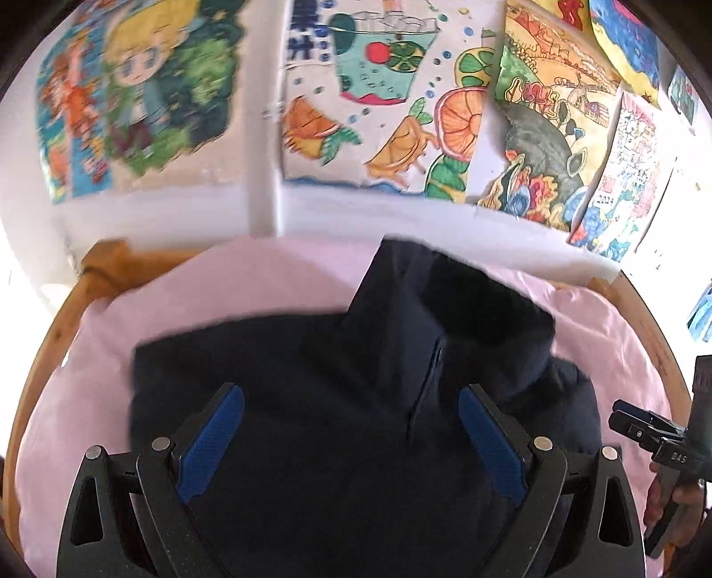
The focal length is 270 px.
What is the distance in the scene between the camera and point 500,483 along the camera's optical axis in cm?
6.4

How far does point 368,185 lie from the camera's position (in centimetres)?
34.8

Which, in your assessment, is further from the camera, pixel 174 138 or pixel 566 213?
pixel 566 213

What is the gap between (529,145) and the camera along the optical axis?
29.2cm

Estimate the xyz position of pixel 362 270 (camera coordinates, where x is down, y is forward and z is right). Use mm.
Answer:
(-41, 291, 12)

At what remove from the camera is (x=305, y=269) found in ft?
0.902

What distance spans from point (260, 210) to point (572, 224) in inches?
21.58

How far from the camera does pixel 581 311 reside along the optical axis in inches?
13.29

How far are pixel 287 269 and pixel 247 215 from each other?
170mm

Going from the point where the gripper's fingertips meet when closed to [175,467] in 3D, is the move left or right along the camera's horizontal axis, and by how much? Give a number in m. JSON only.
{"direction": "left", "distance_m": 0.049}

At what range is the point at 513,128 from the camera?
0.914 feet

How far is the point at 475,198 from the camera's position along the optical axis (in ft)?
1.187

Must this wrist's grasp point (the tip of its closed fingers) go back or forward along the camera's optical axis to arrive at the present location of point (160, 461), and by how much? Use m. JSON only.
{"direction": "back", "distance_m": 0.075}

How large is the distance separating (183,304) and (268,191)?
21.4cm

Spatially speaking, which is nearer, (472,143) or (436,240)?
(472,143)

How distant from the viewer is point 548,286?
37.1 cm

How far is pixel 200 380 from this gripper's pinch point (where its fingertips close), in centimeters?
10.3

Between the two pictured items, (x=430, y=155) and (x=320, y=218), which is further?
(x=320, y=218)

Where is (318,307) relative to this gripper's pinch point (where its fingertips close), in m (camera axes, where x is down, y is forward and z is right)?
(-0.037, 0.109, -0.028)

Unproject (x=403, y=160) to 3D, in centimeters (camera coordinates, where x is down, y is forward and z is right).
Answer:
(-19.6, 32.2, 6.8)

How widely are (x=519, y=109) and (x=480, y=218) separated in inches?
7.53

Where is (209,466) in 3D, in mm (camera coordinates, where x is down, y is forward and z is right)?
(51, 71, -46)

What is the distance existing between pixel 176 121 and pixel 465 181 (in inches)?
16.57

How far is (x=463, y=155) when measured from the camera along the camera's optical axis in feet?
1.038

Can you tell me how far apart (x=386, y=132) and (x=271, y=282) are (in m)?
0.234
